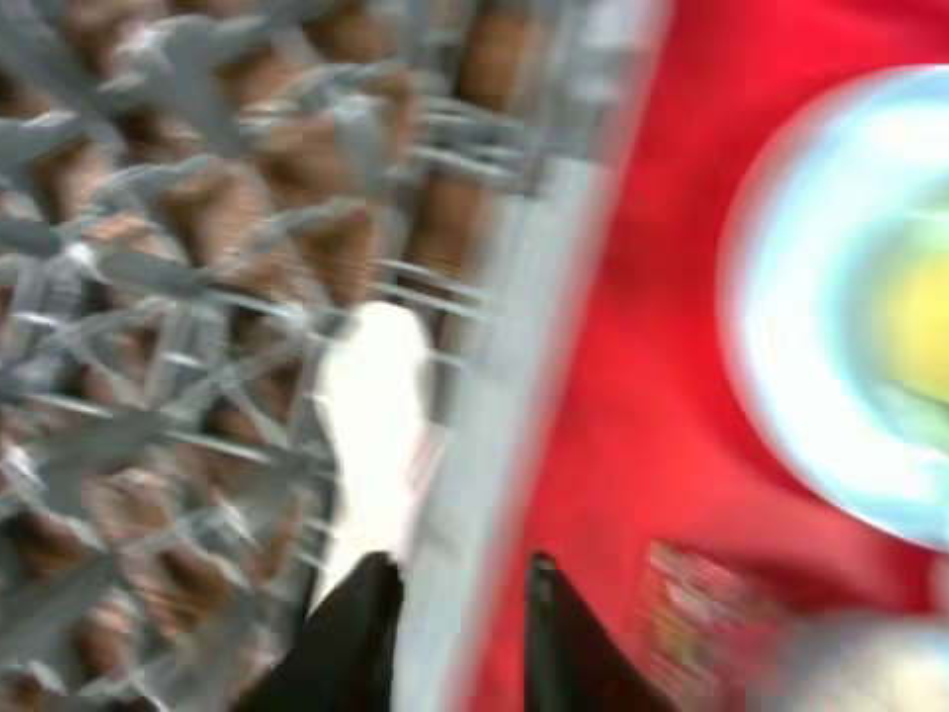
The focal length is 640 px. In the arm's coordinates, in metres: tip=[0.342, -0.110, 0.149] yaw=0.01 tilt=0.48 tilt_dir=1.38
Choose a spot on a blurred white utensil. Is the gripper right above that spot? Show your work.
Blurred white utensil: at (372, 418)
Spot straight below the gripper: (420, 464)
Gap right in the picture: about -0.016 m
Gap up in the picture: about 0.015 m
Picture right, in the arm's axes = (cos(yaw), sin(yaw)) = (cos(0.01), sin(0.01)) = (1.000, 0.010)
Picture up, in the arm's axes = (-sin(yaw), cos(yaw)) = (-0.010, 1.000)
Move = gap right * picture right + gap up * picture up = -0.016 * (1.000, 0.010) + 0.015 * (-0.010, 1.000) = (-0.016, 0.015) m
New position = tip + move = (0.342, -0.110) + (-0.016, 0.015) = (0.326, -0.095) m
Length of the move = sqrt((-0.016)^2 + 0.015^2) = 0.022 m
Lined up (within 0.02 m)? 0.022 >= 0.02, so no
